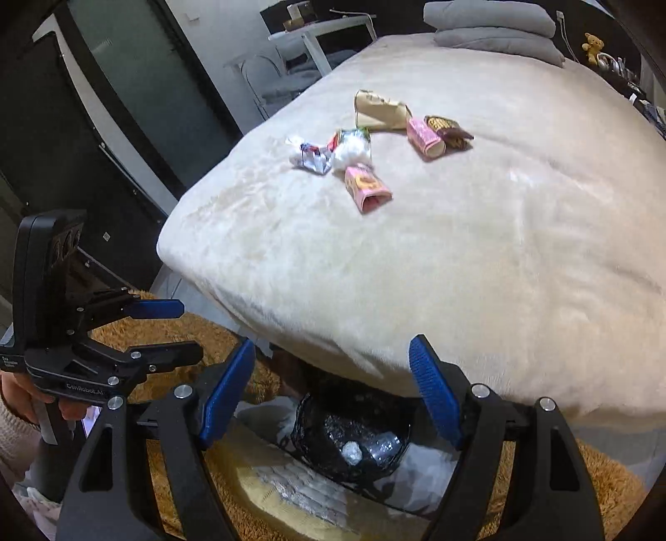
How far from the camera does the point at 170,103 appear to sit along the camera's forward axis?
1065mm

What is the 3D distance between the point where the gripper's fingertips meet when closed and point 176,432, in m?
0.088

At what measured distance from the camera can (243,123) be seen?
157.9cm

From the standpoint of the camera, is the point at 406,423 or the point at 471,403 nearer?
the point at 471,403

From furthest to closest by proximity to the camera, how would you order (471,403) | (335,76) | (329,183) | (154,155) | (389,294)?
(154,155) → (335,76) → (329,183) → (389,294) → (471,403)

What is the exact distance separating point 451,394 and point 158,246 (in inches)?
20.14

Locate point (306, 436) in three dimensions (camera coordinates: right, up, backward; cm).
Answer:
(-5.1, -34.9, -47.8)

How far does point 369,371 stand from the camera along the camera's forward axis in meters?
0.242

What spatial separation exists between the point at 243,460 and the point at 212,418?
0.387 m

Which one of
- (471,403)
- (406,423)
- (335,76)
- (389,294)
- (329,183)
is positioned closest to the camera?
(471,403)

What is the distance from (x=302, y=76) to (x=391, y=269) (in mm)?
1515

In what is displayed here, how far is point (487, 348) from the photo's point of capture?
177 millimetres

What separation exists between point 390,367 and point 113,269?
1381 mm

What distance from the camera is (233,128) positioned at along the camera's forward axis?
153.0 cm

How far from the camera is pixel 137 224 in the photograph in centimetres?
105.8

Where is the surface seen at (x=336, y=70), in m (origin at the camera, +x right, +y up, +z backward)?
(0.026, 0.795, -0.752)

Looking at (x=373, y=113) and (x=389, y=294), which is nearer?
(x=389, y=294)

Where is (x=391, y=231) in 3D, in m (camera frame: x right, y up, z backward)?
(0.064, 0.047, -0.257)

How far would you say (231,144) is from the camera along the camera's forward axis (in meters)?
1.565

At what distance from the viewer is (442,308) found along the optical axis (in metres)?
0.205

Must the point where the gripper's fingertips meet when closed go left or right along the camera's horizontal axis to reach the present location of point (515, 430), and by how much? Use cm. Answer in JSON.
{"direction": "right", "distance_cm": 6.0}

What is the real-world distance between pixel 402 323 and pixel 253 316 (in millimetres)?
180

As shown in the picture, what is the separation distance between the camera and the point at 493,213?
223 mm

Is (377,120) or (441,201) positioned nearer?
(441,201)

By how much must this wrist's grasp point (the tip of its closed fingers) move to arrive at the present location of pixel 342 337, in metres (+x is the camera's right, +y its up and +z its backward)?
(0.011, -0.021, -0.104)

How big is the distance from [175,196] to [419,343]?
1.654m

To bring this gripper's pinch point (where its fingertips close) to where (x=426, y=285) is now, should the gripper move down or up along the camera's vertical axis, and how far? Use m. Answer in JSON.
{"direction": "up", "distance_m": 0.028}
